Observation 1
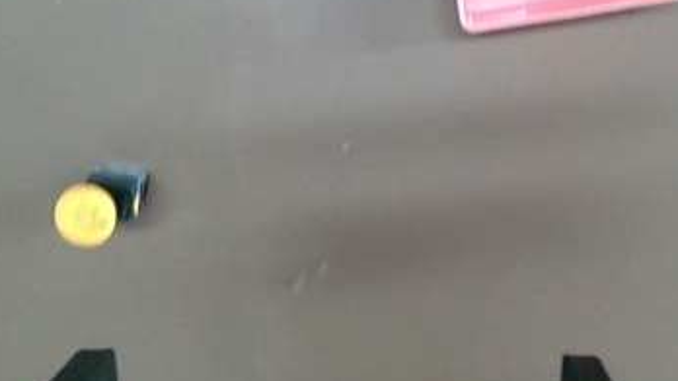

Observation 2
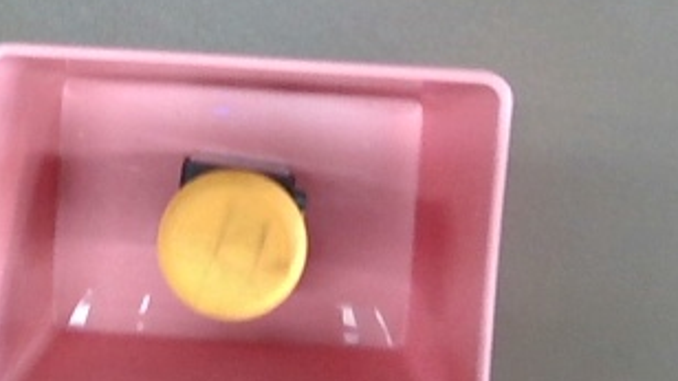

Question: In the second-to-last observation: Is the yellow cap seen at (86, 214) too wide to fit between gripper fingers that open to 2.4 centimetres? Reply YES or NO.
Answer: YES.

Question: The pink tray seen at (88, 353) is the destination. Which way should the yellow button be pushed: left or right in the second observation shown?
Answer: Left.

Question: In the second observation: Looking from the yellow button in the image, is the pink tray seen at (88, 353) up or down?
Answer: Down.

